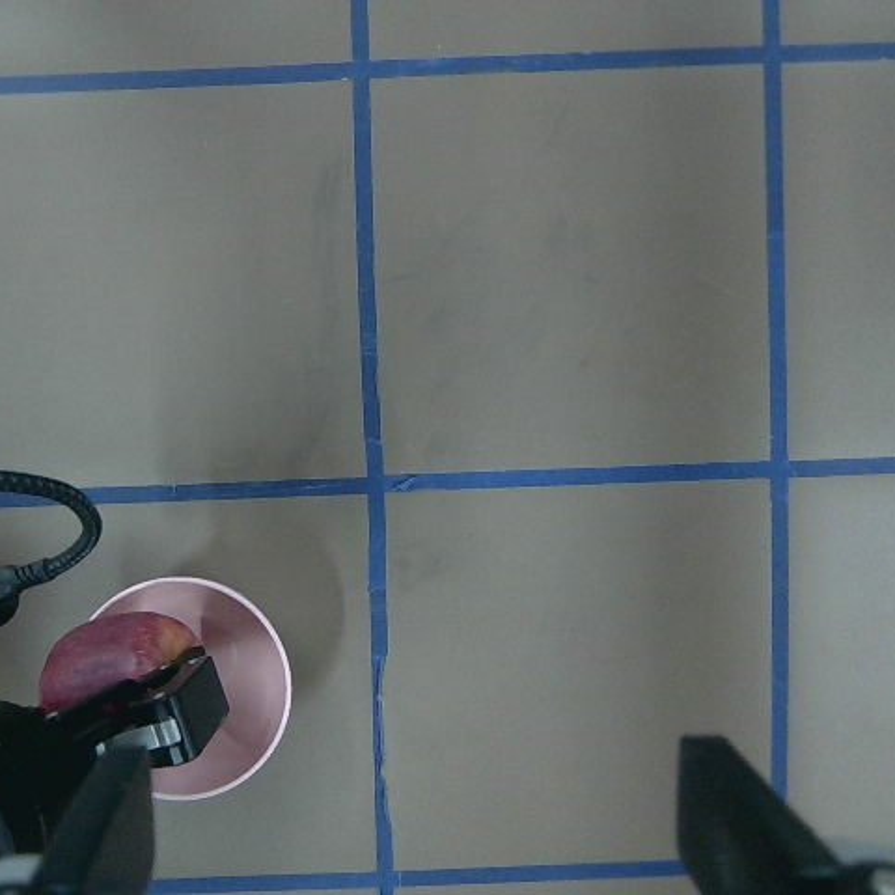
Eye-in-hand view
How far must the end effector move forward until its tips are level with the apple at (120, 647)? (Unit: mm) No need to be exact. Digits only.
199
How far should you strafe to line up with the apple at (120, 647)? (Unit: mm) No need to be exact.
left by 108
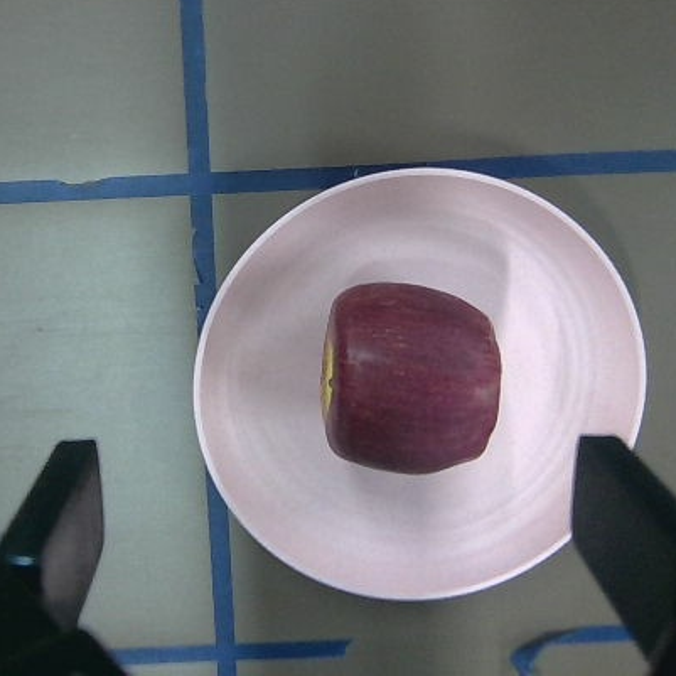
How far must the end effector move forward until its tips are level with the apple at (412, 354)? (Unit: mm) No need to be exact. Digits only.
131
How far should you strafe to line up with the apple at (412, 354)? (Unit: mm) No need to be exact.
right by 35
